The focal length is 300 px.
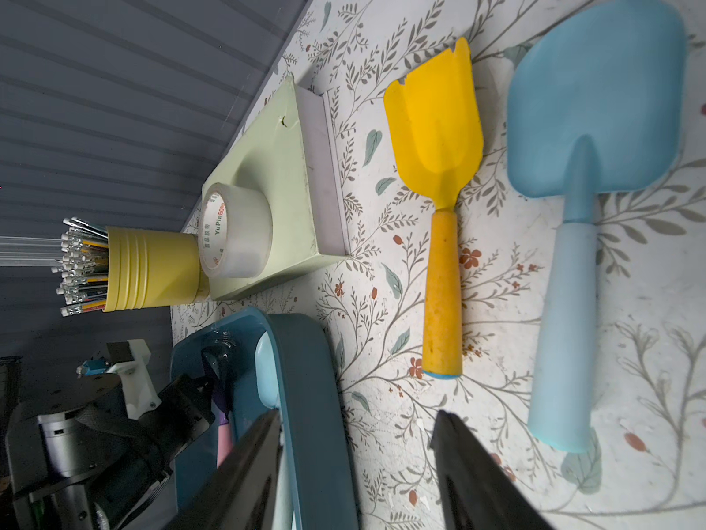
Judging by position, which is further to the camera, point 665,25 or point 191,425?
point 191,425

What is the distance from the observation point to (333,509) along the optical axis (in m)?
0.238

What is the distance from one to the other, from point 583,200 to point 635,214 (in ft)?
0.078

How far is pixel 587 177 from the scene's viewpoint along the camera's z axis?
0.148 m

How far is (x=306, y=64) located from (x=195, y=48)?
0.180m

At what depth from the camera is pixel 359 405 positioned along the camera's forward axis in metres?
0.276

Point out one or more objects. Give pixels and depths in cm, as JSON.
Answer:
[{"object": "yellow shovel", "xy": [441, 206], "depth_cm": 20.7}, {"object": "light blue shovel", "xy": [583, 183], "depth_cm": 14.9}]

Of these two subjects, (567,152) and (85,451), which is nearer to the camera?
(567,152)

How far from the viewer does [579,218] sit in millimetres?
147

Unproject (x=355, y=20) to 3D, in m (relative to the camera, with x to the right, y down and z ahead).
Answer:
(0.003, -0.226, 0.289)

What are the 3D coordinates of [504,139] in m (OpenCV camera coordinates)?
(0.098, -0.075, 0.187)

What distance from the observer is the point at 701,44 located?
0.414 ft

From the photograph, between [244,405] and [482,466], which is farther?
[244,405]

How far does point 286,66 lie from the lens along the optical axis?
0.382 meters

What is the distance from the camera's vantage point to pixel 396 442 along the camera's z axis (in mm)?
245

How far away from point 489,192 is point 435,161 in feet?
0.149

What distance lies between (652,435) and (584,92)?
0.521 feet

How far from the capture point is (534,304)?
0.173m
